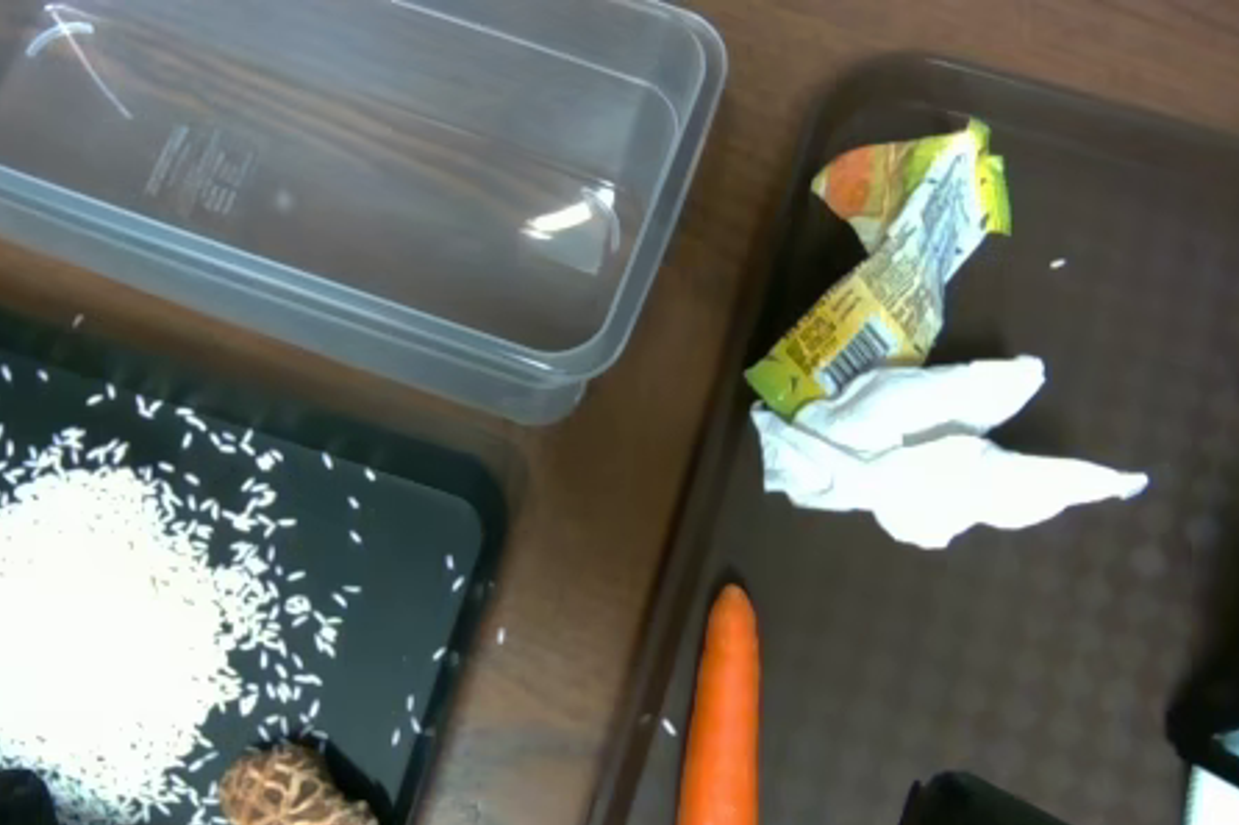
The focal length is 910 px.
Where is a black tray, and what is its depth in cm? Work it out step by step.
Location: (984, 656)
Edge pixels: (686, 499), (1197, 651)
Size in pixels = √((1197 − 686)² + (651 − 499)²) = 533 px
Real size ≈ 20.1 cm
Distance from the camera = focal length × real size / size in pixels = 910 × 20.1 / 533 = 34.3 cm
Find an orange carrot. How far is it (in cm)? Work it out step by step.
Location: (718, 793)
Edge pixels: (682, 793), (757, 793)
Size in pixels = 757 − 682 = 75 px
Real size ≈ 2.6 cm
Distance from the camera = focal length × real size / size in pixels = 910 × 2.6 / 75 = 31.5 cm
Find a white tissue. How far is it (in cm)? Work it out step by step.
Location: (884, 454)
Edge pixels: (927, 368), (966, 525)
Size in pixels = √((966 − 927)² + (525 − 368)²) = 162 px
Real size ≈ 5.9 cm
Distance from the camera = focal length × real size / size in pixels = 910 × 5.9 / 162 = 33.1 cm
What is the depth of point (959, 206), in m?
0.341
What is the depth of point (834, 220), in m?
0.373
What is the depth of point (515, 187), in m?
0.383
